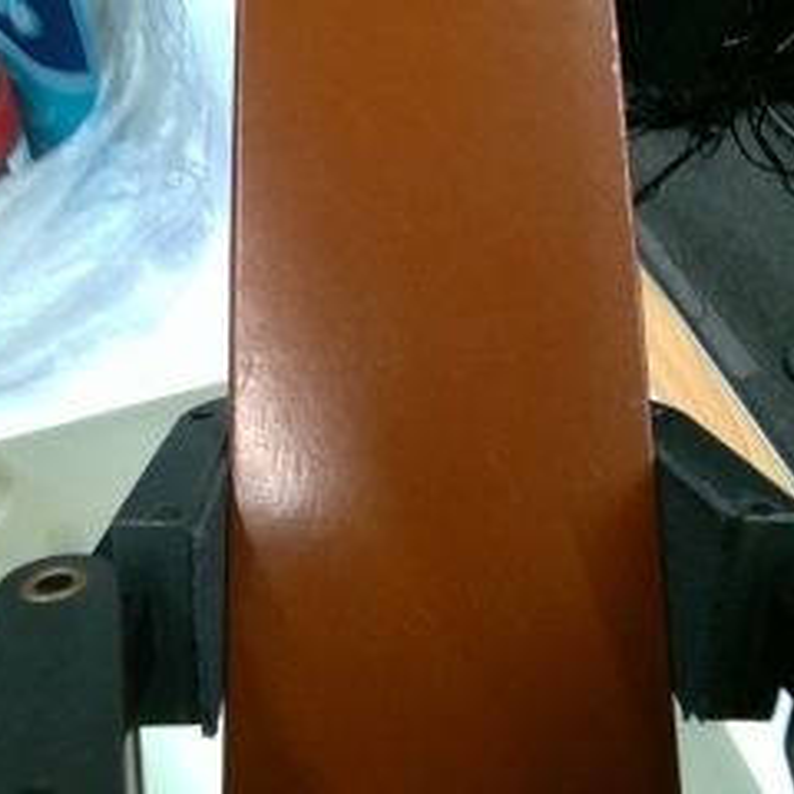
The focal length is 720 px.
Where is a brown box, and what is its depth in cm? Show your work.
Pixel: (435, 398)
Edges: (233, 397), (646, 397)
Apparent size = 646 - 233 = 413 px
Real size: about 4.8 cm
Distance = focal length * real size / apparent size = 720 * 4.8 / 413 = 8.4 cm
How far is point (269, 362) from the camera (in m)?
0.083
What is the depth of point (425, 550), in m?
0.080
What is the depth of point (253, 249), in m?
0.085
